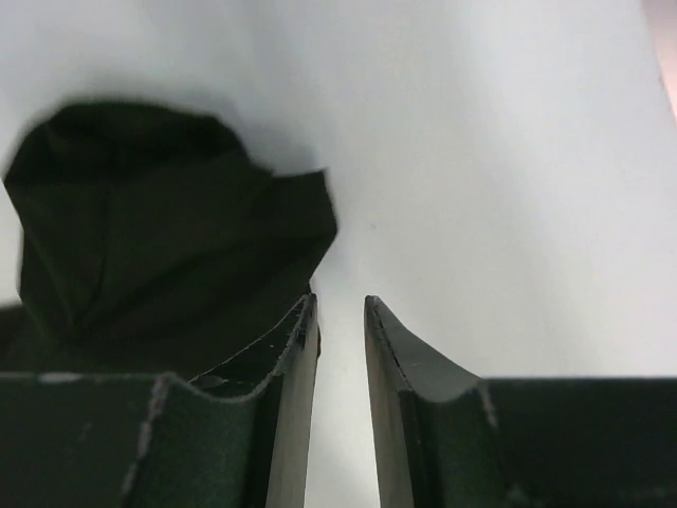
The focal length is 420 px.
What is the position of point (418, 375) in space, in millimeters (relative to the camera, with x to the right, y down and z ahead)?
(14, 23, 79)

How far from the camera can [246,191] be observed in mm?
188

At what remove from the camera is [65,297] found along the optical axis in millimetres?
187

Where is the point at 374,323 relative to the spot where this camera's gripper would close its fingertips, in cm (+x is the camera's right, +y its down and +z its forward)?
(1.0, 0.2, -3.5)

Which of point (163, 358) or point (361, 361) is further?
point (361, 361)

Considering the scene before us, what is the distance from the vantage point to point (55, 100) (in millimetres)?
190

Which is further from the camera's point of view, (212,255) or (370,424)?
(370,424)

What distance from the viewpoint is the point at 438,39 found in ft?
0.59

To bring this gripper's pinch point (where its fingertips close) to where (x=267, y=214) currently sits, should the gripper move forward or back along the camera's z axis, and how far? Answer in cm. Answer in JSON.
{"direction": "forward", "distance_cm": 4.4}

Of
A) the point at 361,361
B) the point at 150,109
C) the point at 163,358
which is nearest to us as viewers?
the point at 150,109

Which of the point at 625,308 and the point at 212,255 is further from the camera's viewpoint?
the point at 625,308

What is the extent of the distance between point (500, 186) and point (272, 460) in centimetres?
17.7

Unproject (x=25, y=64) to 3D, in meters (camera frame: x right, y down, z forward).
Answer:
(-0.144, -0.087, 0.185)

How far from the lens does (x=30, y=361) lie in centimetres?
20.8

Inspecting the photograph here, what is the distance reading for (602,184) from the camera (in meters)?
0.20

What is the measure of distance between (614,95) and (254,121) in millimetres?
166

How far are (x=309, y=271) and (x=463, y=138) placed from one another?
9.8 centimetres

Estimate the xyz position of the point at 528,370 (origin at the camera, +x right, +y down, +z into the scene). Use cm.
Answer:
(10.6, 6.5, 23.5)

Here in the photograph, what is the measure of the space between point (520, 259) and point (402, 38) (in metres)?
0.12

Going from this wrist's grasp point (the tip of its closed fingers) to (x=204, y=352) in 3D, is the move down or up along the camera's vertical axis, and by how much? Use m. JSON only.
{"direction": "down", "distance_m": 0.031}

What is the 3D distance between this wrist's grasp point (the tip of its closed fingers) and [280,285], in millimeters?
63

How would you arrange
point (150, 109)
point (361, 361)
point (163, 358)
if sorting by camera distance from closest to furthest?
point (150, 109), point (163, 358), point (361, 361)

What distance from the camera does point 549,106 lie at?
18.9cm

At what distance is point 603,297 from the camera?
8.66 inches

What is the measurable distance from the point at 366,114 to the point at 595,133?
108 millimetres

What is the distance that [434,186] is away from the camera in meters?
0.20

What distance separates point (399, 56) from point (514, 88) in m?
0.05
